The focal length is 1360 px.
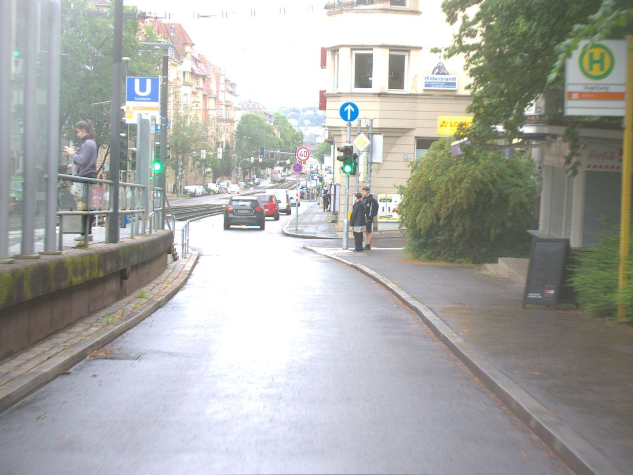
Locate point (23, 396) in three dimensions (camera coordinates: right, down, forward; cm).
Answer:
(-221, 119, 1024)

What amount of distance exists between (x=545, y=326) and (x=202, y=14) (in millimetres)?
23263

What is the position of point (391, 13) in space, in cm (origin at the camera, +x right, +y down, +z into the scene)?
(279, -835, 5075)

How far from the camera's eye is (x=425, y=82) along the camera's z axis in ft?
168

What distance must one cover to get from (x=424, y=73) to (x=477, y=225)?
66.0 ft

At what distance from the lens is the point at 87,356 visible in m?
13.2

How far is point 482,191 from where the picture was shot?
3182 cm

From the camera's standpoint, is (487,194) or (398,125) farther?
(398,125)

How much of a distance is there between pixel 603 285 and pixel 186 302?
21.7ft

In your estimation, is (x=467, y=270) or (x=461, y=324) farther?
(x=467, y=270)

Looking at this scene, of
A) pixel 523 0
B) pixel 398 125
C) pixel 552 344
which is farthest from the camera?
pixel 398 125

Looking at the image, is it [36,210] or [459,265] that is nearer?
[36,210]

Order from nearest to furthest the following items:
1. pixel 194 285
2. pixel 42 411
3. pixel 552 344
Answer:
pixel 42 411
pixel 552 344
pixel 194 285

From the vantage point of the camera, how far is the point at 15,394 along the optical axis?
1017cm

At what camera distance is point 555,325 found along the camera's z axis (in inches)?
649

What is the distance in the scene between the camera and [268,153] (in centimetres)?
5362

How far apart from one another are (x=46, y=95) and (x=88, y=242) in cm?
407

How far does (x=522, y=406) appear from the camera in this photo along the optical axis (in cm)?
1003

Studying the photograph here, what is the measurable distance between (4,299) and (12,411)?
1.79 metres

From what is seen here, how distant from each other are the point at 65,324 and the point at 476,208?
18046mm

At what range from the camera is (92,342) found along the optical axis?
1390 cm

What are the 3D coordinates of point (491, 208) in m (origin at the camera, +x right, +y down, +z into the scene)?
(4.18, -0.68, 32.35)

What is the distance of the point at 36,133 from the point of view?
1375 cm
